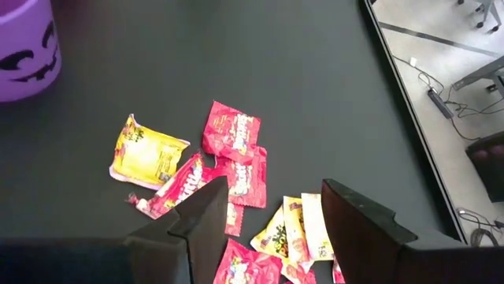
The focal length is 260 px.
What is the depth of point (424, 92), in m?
2.146
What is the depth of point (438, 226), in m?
0.436
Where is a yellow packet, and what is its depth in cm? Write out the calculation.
Position in the image: (147, 154)
Edge pixels: (117, 143), (175, 171)
Size in pixels = sqrt((175 - 117)**2 + (171 - 143)**2) = 64 px
True size ~ 7.0 cm
Depth = focal length * true size / size in pixels = 260 * 7.0 / 64 = 28.4 cm
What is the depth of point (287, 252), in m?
0.314
